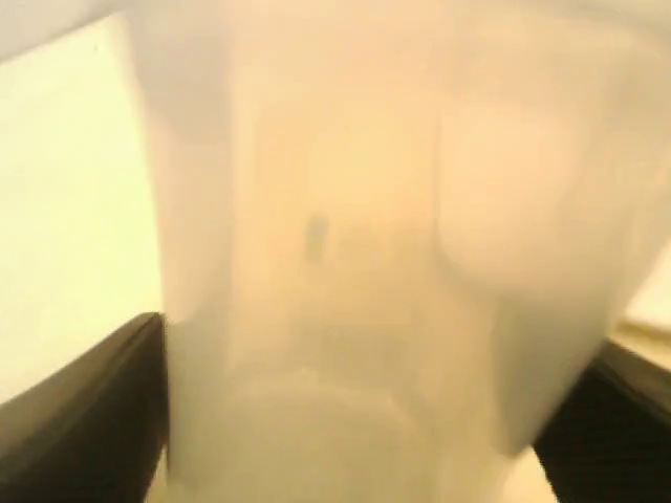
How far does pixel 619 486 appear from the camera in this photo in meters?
0.076

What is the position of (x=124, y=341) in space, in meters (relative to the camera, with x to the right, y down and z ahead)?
(-0.040, 0.022, 0.100)

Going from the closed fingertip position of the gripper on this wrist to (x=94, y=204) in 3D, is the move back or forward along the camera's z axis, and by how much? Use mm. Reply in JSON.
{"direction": "forward", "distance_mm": 107}

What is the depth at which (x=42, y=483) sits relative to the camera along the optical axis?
0.226ft

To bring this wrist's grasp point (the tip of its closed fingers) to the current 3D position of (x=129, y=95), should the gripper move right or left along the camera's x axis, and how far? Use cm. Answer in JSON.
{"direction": "left", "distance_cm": 11.9}

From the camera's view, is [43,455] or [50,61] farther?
[50,61]

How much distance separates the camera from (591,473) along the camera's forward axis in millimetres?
84

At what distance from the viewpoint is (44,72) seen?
1.004ft

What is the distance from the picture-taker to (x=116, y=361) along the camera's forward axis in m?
0.093

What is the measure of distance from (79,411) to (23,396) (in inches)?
0.40

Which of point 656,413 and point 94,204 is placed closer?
point 656,413

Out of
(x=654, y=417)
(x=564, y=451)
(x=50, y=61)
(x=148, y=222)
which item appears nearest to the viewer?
(x=654, y=417)

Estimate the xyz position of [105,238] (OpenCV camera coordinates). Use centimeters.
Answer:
(-9.3, 0.4, 21.1)

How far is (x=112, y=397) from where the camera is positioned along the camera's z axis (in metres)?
0.090

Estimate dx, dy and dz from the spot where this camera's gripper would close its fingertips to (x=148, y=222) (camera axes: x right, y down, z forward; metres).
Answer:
(-0.081, -0.034, 0.103)

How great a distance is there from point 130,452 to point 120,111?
0.758ft

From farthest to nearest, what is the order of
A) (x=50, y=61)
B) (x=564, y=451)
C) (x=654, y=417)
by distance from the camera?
(x=50, y=61), (x=564, y=451), (x=654, y=417)

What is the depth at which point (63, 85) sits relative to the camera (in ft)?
0.977

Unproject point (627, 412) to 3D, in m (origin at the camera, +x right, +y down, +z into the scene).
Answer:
(0.041, 0.026, 0.073)

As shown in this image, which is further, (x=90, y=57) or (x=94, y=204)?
(x=90, y=57)

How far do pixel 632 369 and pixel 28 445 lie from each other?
0.087 metres

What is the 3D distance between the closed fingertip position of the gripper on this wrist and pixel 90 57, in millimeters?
286

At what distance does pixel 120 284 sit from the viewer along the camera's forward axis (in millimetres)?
194

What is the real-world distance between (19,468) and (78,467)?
15mm

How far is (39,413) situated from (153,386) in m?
0.032

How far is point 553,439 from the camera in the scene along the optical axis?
0.098 m
